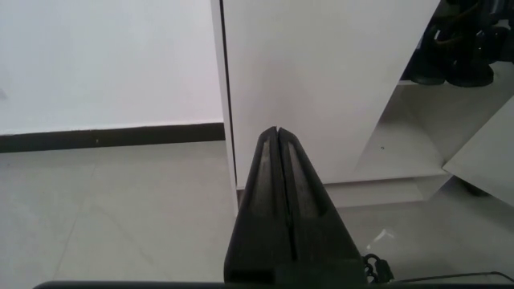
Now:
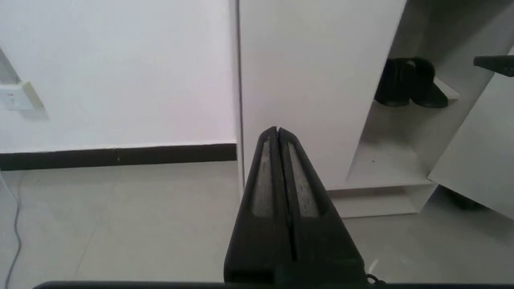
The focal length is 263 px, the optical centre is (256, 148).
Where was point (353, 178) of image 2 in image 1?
[360, 169]
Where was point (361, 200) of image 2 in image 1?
[366, 187]
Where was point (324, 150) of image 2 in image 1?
[329, 144]
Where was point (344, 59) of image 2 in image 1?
[364, 36]
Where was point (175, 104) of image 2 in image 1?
[155, 80]
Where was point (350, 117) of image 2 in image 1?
[364, 108]
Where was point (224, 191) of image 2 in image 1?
[215, 177]
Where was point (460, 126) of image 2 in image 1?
[494, 116]
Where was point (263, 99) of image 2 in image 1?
[256, 89]
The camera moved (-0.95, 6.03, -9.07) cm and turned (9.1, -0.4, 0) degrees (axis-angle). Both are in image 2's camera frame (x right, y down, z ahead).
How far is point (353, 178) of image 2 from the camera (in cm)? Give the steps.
Same point in image 1: (360, 169)
Lens distortion: small
Without the rotation = (360, 169) rotated by (-9.1, 0.4, 0) degrees = (365, 212)
Shift in y = 212 - 178 = 34 px
Pixels from centre = 212 - 148 = 64 px
Depth = (focal length * move down - pixels from centre * move ahead) / shift = (263 * 6.03 - 64 * (-9.07)) / 34 = (1585.89 - (-580.48)) / 34 = 2166.37 / 34 = 63.7 cm
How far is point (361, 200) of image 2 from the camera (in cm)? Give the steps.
Same point in image 1: (366, 187)
Lens distortion: small
Without the rotation = (366, 187) rotated by (-9.1, 0.4, 0) degrees = (372, 231)
Shift in y = 231 - 200 = 31 px
Pixels from centre = 231 - 148 = 83 px
Depth = (focal length * move down - pixels from centre * move ahead) / shift = (263 * 6.03 - 83 * (-9.07)) / 31 = (1585.89 - (-752.81)) / 31 = 2338.7 / 31 = 75.4 cm
